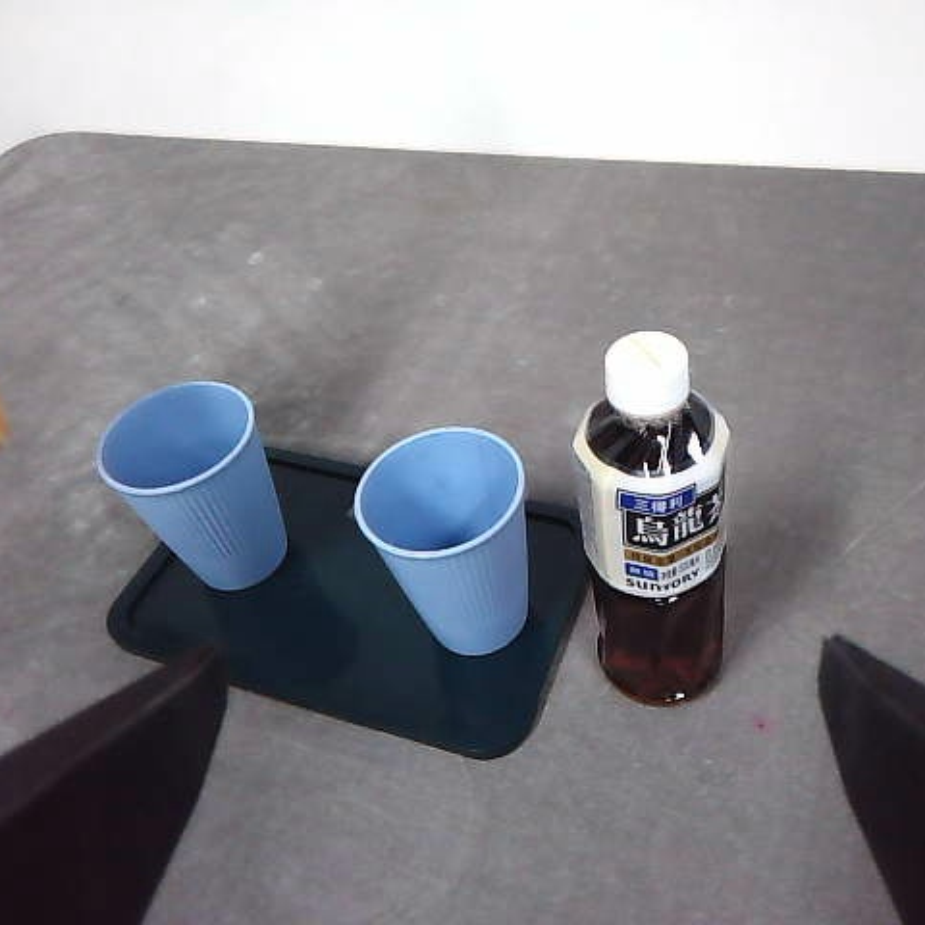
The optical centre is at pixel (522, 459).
- What is the camera-relative position of the dark tea bottle, in millimetres, with the axes x forward, y right, z up?
= (323, 48, 6)
- Taking the camera as the origin, where is the bottle label? Express it as x, y, z in millimetres along x forward, y right, z up.
= (340, 52, -28)
